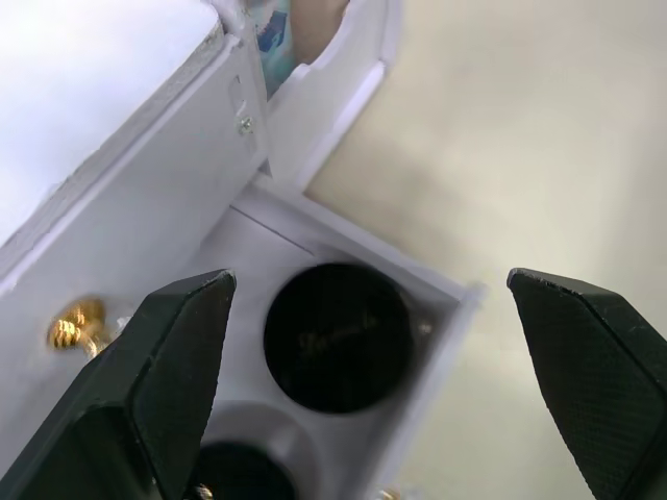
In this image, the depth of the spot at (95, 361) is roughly 0.062 m.
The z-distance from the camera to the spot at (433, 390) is 0.134 m.
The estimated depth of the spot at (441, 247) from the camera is 0.207 m.
